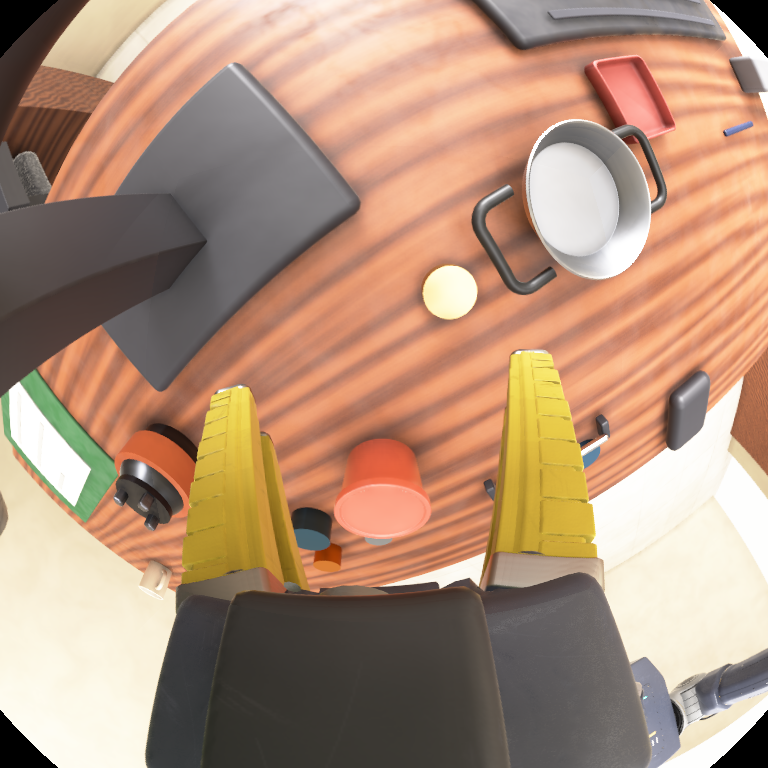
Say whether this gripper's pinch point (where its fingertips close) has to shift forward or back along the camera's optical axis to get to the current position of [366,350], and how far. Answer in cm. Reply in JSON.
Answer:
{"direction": "forward", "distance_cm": 11.8}

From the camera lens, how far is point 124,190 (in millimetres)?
155

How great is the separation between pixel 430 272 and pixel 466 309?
0.137 feet

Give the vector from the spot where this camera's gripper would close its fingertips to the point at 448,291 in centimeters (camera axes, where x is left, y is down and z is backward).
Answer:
(-5.2, -8.2, -8.0)

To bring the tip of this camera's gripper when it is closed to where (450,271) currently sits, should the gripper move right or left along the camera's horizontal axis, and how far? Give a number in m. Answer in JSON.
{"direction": "right", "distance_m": 0.052}

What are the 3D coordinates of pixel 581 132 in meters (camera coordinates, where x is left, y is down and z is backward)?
(-0.145, -0.184, -0.133)

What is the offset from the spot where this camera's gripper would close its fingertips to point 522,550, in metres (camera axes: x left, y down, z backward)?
(-0.030, 0.025, 0.094)

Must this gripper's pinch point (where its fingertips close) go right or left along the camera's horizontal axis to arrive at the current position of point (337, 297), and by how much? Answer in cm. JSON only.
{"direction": "left", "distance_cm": 3.7}

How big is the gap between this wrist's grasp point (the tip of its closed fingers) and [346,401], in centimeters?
15.0

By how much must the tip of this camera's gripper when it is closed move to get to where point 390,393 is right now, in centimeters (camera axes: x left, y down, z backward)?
(-0.7, -0.1, -14.2)

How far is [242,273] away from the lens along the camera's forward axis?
0.207 m

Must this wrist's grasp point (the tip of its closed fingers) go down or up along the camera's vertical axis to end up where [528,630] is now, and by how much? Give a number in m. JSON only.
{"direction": "down", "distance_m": 0.031}

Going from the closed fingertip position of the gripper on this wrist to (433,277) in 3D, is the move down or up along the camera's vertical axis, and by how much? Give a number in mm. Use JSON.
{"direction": "up", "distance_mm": 91}

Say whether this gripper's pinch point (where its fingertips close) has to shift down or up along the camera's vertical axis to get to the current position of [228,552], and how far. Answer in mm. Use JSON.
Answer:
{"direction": "down", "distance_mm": 31}

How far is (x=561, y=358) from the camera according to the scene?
10.67 inches

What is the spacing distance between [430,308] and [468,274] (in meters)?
0.041

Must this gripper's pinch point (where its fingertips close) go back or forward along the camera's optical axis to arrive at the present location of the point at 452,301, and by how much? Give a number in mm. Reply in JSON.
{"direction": "forward", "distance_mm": 84}

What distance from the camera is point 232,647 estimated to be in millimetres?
22

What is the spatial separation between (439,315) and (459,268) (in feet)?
0.136

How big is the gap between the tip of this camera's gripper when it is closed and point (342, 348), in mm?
129
